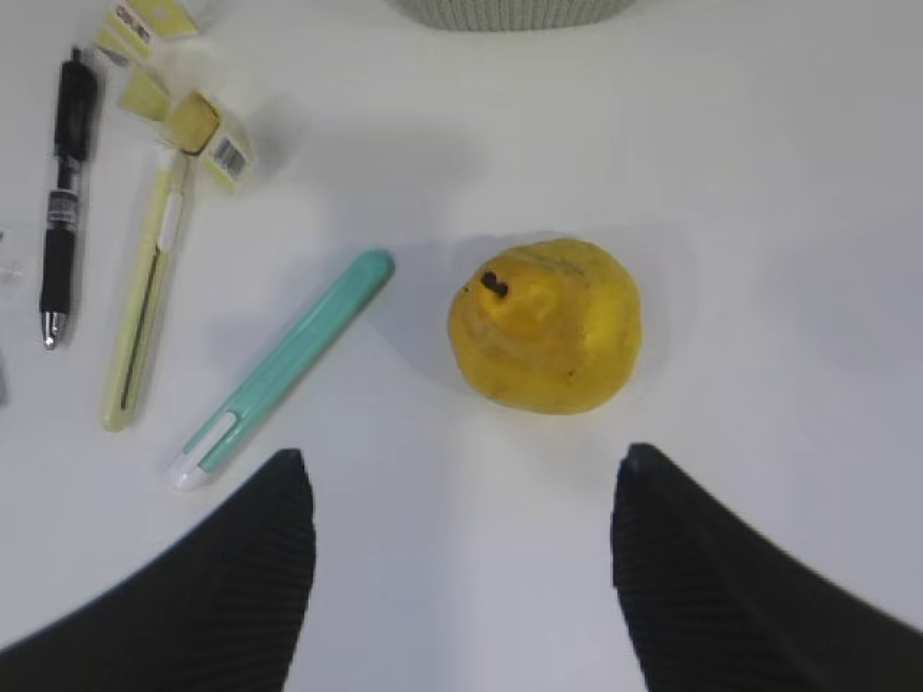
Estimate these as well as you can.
the pear at pixel (548, 326) distance along gripper axis	10.7cm
the pear at pixel (548, 326) lateral offset	right by 3.2cm
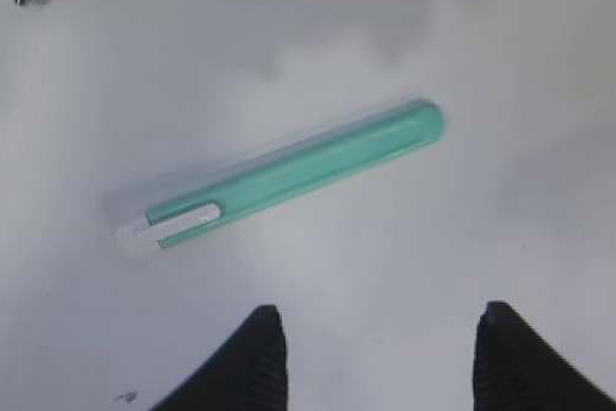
the knife at pixel (286, 174) distance along gripper axis	10.9cm
the knife at pixel (286, 174) lateral offset	left by 3.3cm
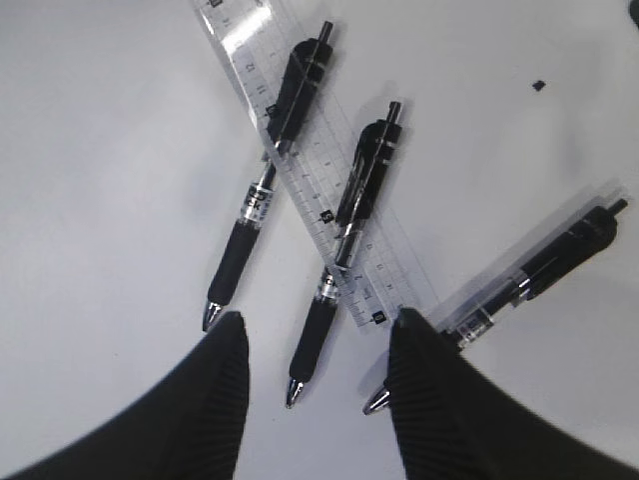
the ruler at pixel (318, 182) distance along gripper axis	10.1cm
